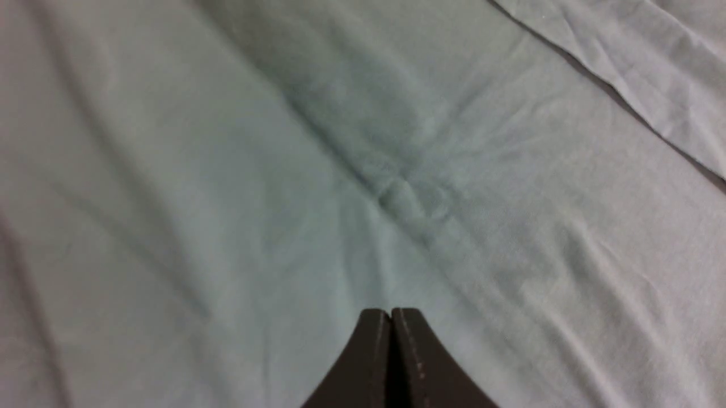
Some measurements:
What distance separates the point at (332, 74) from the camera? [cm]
28.6 cm

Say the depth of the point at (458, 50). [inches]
11.7 in

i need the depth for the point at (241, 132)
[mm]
271 mm

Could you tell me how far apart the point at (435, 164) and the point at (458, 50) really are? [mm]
73 mm

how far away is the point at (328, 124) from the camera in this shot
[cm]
28.2 cm

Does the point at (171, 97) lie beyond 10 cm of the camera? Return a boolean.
True

